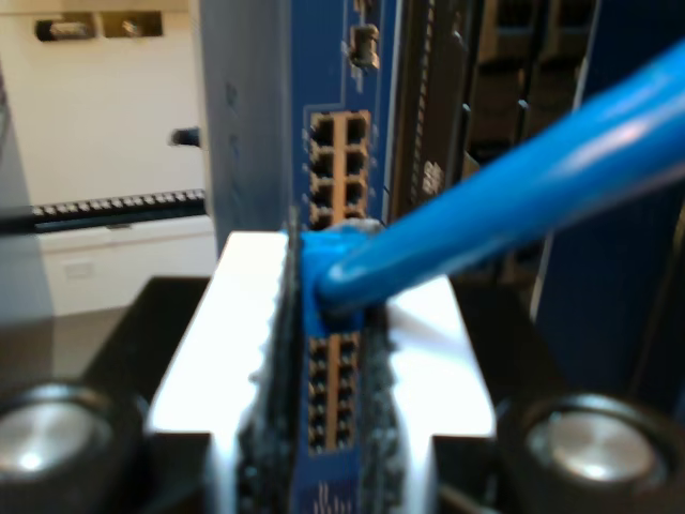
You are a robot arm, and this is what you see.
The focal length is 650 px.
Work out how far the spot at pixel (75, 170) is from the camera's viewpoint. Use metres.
2.96

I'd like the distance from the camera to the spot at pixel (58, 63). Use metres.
2.80

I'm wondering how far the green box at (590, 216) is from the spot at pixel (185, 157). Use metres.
can't see any green box

